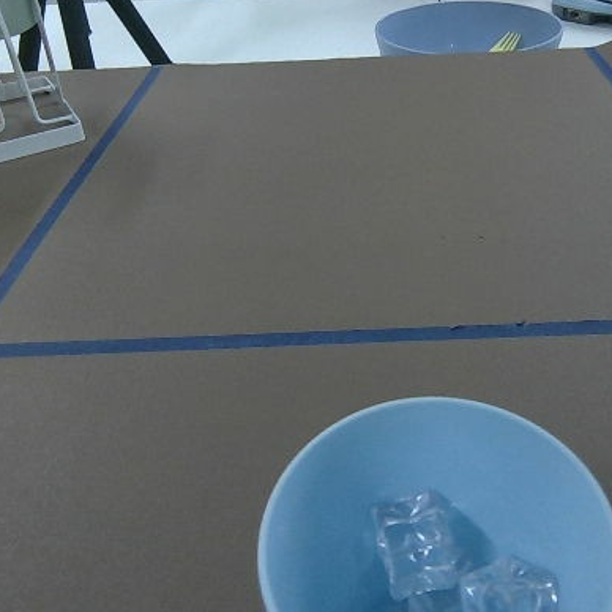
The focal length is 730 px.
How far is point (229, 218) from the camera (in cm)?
44.1
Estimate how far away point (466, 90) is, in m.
0.60
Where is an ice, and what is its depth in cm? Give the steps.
Location: (510, 584)
Edge pixels: (461, 584), (557, 584)
Span in pixels = 557 - 461 = 96 px
Physical span ≈ 2.4 cm
Distance from the camera = focal length × physical span / span in pixels = 730 × 2.4 / 96 = 18.2 cm
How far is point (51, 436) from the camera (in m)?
0.30
